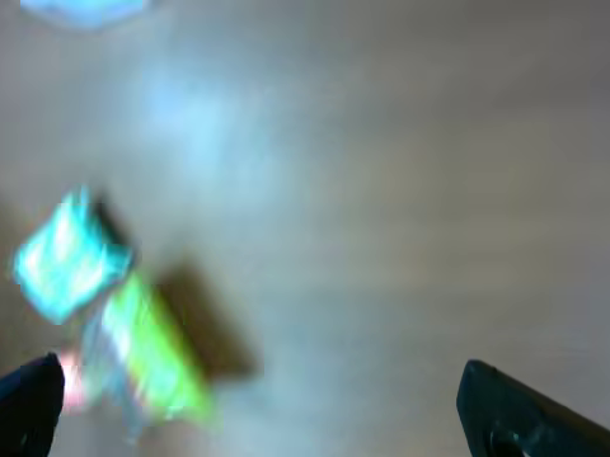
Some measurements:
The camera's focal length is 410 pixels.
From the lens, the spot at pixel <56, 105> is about 361 millimetres away.
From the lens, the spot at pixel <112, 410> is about 445 millimetres away.
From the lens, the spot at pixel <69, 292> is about 386 millimetres away.
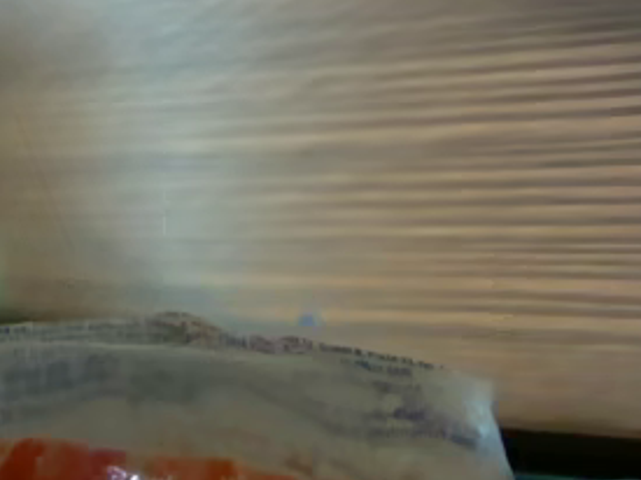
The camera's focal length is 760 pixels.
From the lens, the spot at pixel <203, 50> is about 181 millimetres away.
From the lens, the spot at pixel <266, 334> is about 301 millimetres away.
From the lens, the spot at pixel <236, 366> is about 80 millimetres away.
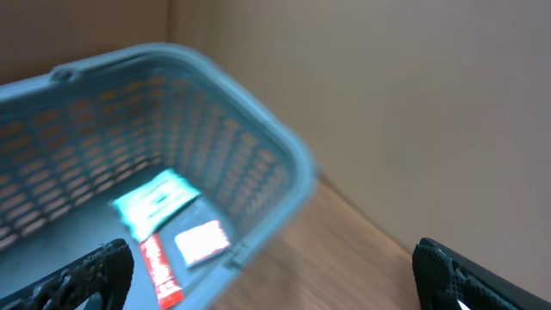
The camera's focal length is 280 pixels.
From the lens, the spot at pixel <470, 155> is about 478 millimetres away.
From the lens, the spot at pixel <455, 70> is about 424 millimetres away.
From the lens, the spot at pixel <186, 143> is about 486 millimetres away.
